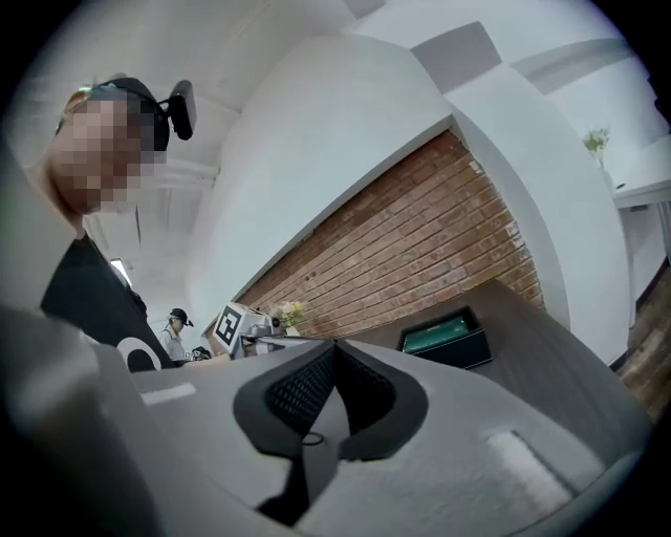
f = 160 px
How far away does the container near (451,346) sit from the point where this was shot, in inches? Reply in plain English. The distance from the camera to the container near (451,346) is 10.3 inches.
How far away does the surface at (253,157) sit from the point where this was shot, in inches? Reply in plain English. The distance from the camera to the surface at (253,157) is 40.3 inches.
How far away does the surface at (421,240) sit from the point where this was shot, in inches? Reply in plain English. The distance from the camera to the surface at (421,240) is 26.1 inches.
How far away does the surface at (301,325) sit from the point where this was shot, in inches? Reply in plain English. The distance from the camera to the surface at (301,325) is 45.5 inches.
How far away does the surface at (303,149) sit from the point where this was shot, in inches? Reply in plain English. The distance from the camera to the surface at (303,149) is 30.3 inches.
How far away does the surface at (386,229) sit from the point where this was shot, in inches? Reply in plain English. The distance from the camera to the surface at (386,229) is 29.2 inches.
